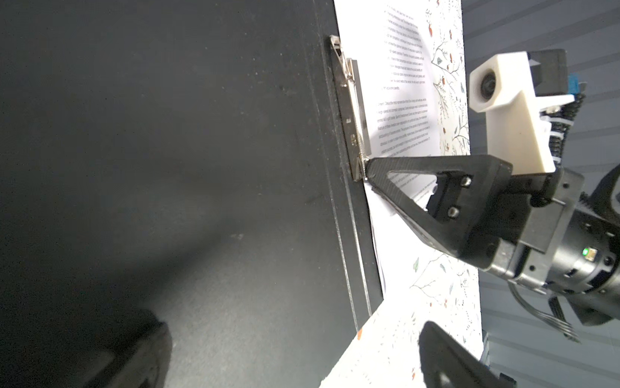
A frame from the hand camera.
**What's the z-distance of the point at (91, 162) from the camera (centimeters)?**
Approx. 7.7 cm

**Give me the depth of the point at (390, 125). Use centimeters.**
Approx. 25.5 cm

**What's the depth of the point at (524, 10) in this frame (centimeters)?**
Approx. 52.9 cm

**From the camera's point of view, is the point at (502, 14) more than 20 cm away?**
Yes

